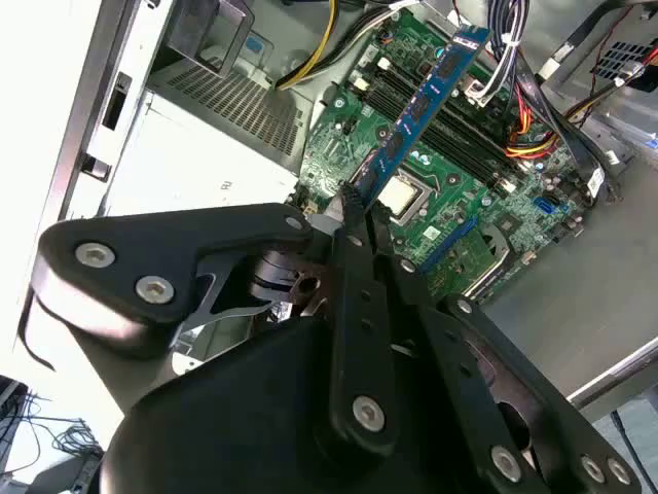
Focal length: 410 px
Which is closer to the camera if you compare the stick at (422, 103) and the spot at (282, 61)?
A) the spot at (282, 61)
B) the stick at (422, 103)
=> B)
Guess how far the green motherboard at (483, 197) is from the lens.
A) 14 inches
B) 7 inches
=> A)
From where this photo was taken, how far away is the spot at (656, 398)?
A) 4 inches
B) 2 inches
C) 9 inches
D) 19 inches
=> D)
